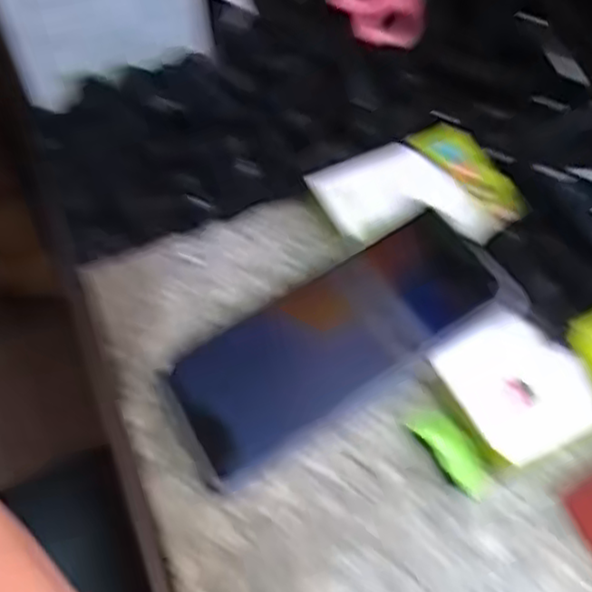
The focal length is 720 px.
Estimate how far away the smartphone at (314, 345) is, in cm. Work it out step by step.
Edge pixels: (194, 438), (485, 260)
Actual size across the line of sight: about 15.6 cm
Apparent size = sqrt((485 - 194)^2 + (438 - 260)^2) = 341 px
Depth = focal length * actual size / apparent size = 720 * 15.6 / 341 = 32.9 cm
